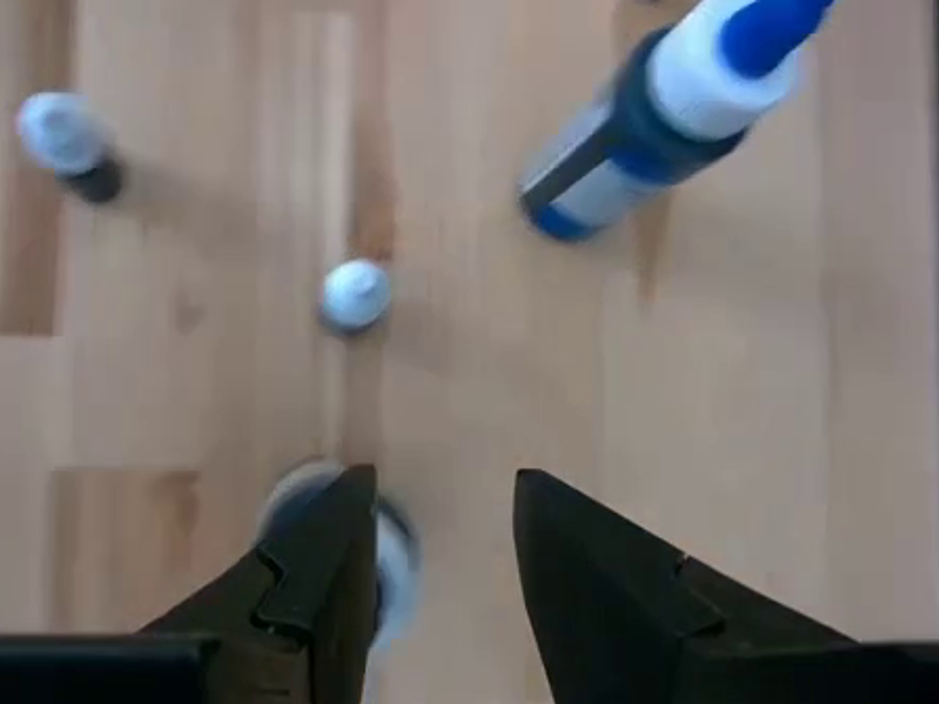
Q1. Project the fingertip-to-white cap seen at x=57, y=127 vector onto the approach axis: how long is it?
A1. 8.7 cm more.

Q2. Hey, is the hand aimed at the white cap seen at x=57, y=127 to within about 5 cm?
A2. No.

